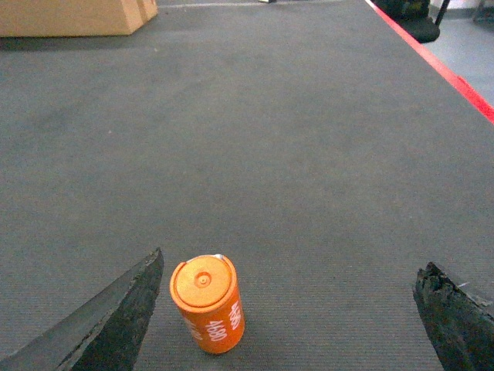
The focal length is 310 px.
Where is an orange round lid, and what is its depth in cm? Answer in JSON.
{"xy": [203, 281], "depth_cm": 20.5}
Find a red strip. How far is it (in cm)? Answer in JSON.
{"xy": [458, 83], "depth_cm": 60.0}
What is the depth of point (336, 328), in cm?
25.7
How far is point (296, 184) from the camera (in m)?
0.392
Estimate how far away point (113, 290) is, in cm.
8.2
